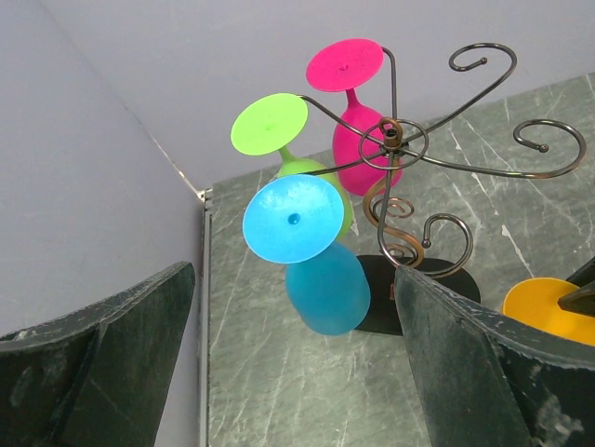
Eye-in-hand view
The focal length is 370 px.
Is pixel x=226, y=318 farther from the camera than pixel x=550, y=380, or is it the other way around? pixel x=226, y=318
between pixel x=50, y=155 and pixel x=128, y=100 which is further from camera pixel x=128, y=100
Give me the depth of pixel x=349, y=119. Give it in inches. 15
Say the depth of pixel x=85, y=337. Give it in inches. 3
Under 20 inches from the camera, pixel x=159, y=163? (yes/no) No.
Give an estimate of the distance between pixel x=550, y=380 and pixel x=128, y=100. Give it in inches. 27
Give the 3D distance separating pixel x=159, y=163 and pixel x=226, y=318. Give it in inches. 12
